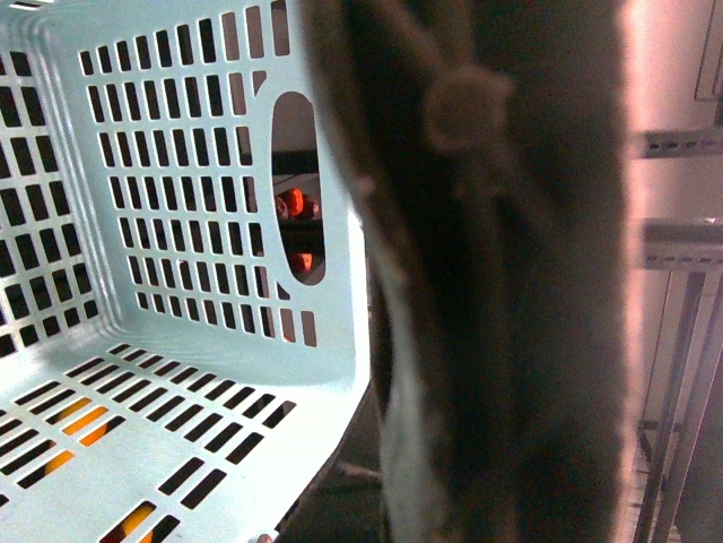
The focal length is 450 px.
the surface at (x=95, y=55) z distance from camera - 11 inches
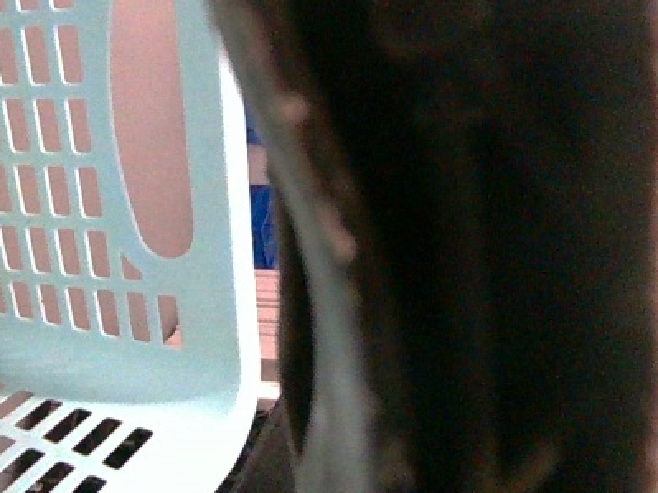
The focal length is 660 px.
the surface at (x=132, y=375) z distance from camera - 11 inches
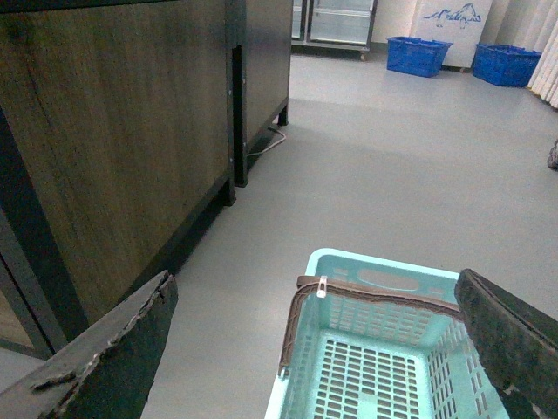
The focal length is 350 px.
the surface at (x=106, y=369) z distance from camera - 3 inches
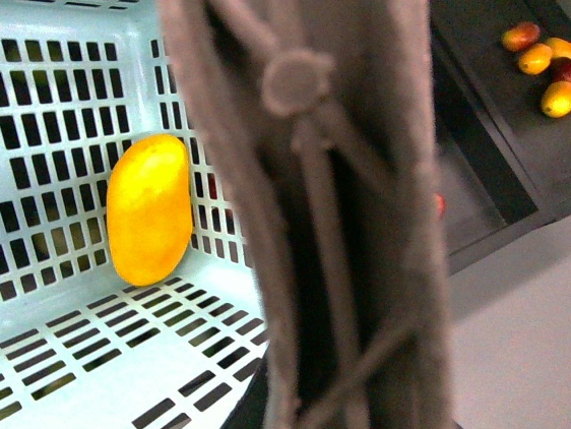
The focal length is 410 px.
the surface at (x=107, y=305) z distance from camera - 12 inches
